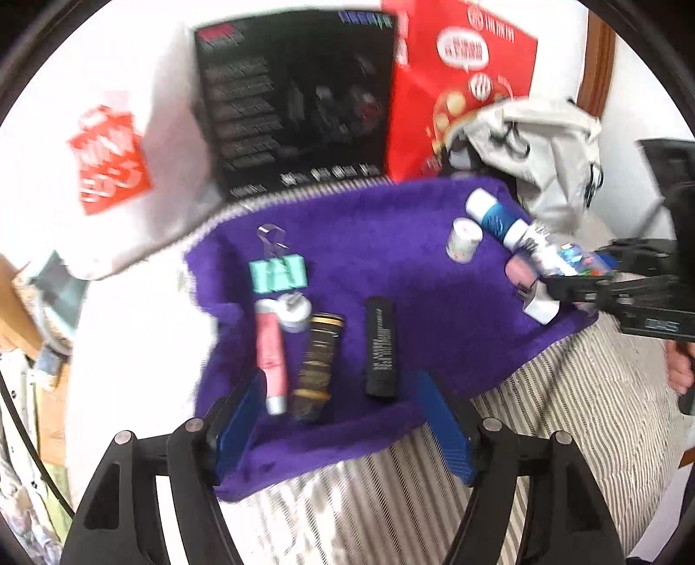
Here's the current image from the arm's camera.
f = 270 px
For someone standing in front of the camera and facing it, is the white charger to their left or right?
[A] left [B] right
A
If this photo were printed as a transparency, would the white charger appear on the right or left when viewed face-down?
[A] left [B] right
A
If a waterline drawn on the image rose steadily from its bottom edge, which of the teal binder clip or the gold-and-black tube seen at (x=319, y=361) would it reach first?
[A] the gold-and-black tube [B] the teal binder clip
A
